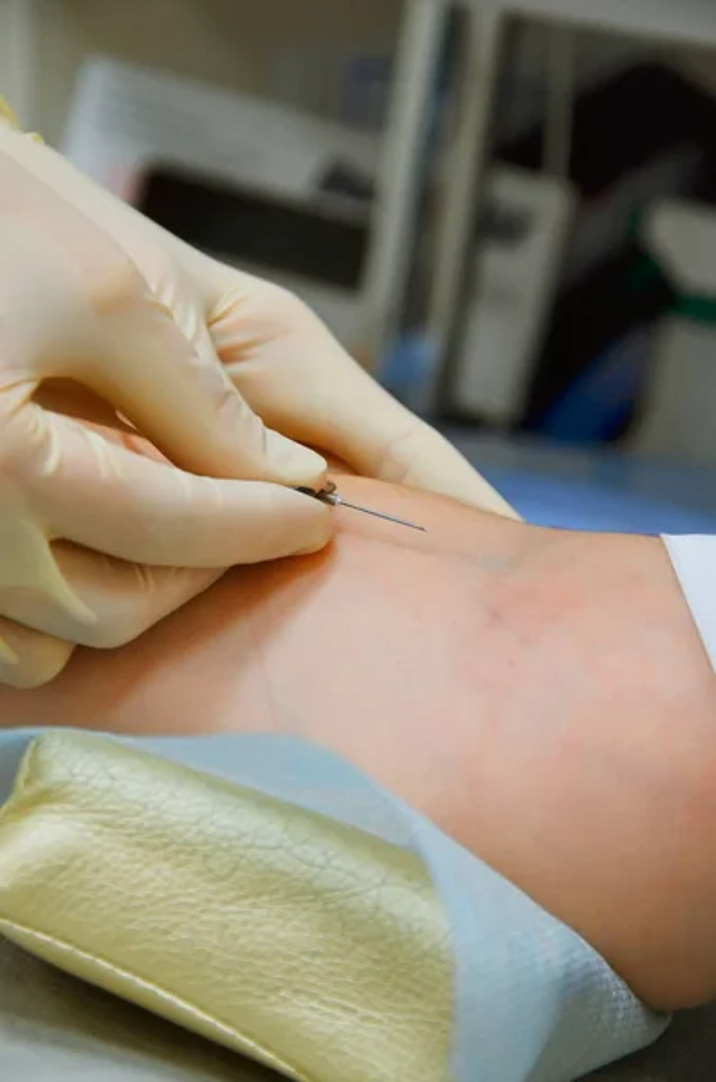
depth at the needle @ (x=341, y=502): 46 centimeters
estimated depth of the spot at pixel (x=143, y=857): 39 centimeters
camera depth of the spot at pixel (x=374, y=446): 52 centimeters
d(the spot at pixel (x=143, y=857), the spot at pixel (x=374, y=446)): 17 centimeters
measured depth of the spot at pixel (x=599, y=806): 40 centimeters
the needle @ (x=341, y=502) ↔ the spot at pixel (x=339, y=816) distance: 9 centimeters
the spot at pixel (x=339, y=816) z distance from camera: 39 centimeters
